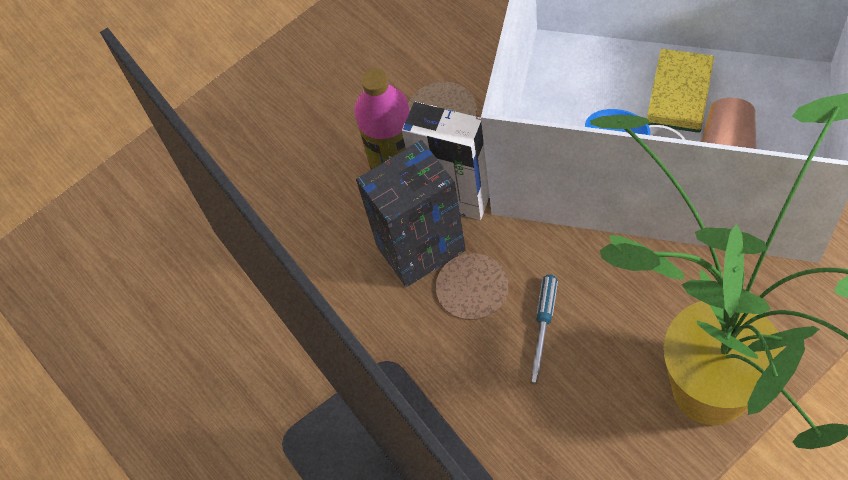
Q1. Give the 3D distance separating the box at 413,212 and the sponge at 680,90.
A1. 0.42 meters

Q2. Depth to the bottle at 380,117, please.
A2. 1.33 meters

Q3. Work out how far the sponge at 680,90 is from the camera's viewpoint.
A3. 1.45 meters

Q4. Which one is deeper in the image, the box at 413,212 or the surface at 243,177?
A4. the surface at 243,177

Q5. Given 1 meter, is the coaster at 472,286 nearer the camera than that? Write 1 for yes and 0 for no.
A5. 0

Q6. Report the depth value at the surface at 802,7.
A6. 1.39 meters

